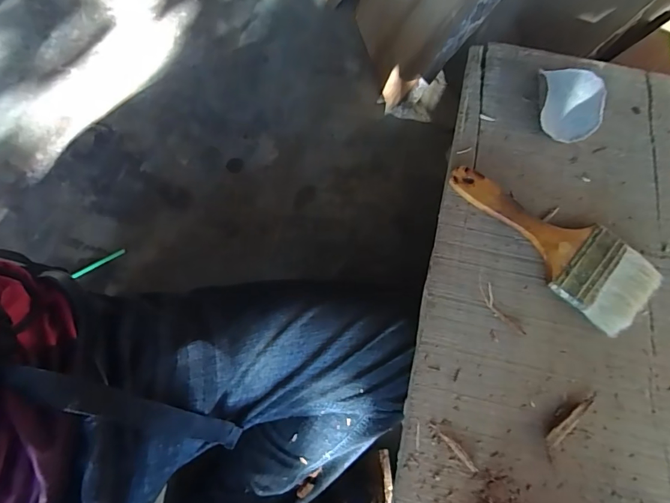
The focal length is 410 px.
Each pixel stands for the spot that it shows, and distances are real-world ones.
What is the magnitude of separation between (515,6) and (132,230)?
74.1cm

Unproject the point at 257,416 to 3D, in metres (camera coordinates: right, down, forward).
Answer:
(-0.078, 0.165, 0.413)

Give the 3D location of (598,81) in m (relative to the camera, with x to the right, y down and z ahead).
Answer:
(0.258, -0.167, 0.402)

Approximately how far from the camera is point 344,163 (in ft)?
2.487

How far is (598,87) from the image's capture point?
401 mm

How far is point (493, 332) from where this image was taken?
0.339 meters

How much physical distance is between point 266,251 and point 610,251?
0.496 m

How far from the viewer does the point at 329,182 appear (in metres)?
0.734

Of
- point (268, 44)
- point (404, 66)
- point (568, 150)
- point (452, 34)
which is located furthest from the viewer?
point (268, 44)

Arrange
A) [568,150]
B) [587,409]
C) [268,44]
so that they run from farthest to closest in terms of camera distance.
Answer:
[268,44]
[568,150]
[587,409]

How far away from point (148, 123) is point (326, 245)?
0.424 meters

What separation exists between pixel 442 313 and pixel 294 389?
0.171 m

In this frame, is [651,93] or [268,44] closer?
[651,93]

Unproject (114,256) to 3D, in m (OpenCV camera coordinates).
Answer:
(-0.370, 0.007, 0.688)

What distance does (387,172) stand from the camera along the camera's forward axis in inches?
29.53

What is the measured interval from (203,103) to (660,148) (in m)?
0.718

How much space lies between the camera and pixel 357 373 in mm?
417

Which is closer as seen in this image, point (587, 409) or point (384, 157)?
point (587, 409)

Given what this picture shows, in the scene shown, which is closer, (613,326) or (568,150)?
(613,326)

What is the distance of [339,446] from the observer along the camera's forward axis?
1.505 feet

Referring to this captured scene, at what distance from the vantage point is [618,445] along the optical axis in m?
0.310

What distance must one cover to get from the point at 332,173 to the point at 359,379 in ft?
1.392

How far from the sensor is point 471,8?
0.624m
